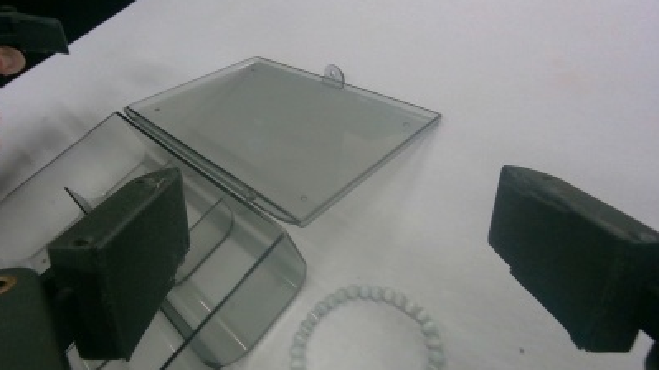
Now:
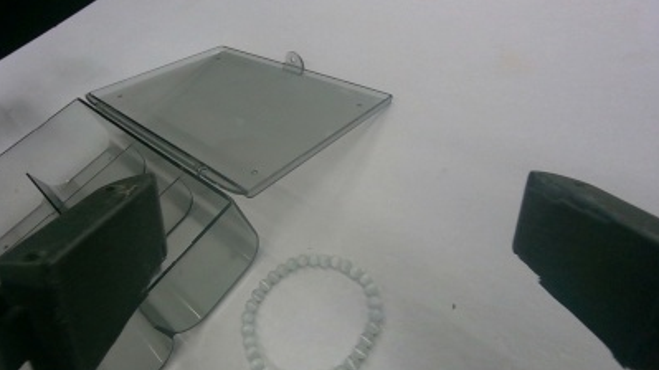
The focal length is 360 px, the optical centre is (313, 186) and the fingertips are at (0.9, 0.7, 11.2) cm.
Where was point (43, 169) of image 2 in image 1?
[81, 182]
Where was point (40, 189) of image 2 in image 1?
[77, 202]
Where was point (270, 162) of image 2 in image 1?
[318, 187]
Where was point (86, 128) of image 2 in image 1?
[124, 141]
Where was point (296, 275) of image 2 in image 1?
[346, 306]
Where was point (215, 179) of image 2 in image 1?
[265, 206]
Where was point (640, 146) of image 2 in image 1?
out of view
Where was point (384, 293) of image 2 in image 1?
[443, 332]
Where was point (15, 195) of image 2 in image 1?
[53, 207]
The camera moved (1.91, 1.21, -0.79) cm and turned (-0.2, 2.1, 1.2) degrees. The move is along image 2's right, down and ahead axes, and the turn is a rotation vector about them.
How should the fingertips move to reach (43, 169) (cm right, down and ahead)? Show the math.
Same point in image 1: (81, 182)
Lens distortion: small
With the camera's turn undone = (81, 182) rotated by (0.2, -2.1, -1.2) degrees = (62, 186)
Disparity in x = 62 - 43 = 19 px
Pixels from centre = 62 - 313 = -251 px
Depth = (focal length * move right - pixels from centre * move ahead) / disparity = (360 * 1.91 - (-251) * (-0.79)) / 19 = (687.6 - 198.29) / 19 = 489.31 / 19 = 25.8 cm
Right of the camera ~ -19.5 cm
Down from the camera ~ -1.2 cm
From the fingertips = (right, down, depth) - fingertips = (-19.5, -1.2, 25.8) - (0.9, 0.7, 11.2) = (-20.4, -1.9, 14.6) cm
If I closed now, would that point be between the fingertips? no
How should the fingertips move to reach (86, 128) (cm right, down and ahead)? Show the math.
Same point in image 1: (124, 141)
Lens distortion: small
With the camera's turn undone = (124, 141) rotated by (0.2, -2.1, -1.2) degrees = (106, 143)
Disparity in x = 106 - 86 = 20 px
Pixels from centre = 106 - 313 = -207 px
Depth = (focal length * move right - pixels from centre * move ahead) / disparity = (360 * 1.91 - (-207) * (-0.79)) / 20 = (687.6 - 163.53) / 20 = 524.07 / 20 = 26.2 cm
Right of the camera = (x - centre x) * depth / focal length = (86 - 313) * 26.2 / 360 = -16.5 cm
Down from the camera = (y - centre y) * depth / focal length = (128 - 186) * 26.2 / 360 = -4.2 cm
From the fingertips = (right, down, depth) - fingertips = (-16.5, -4.2, 26.2) - (0.9, 0.7, 11.2) = (-17.4, -4.9, 15.0) cm
If I closed now, would that point be between the fingertips? no
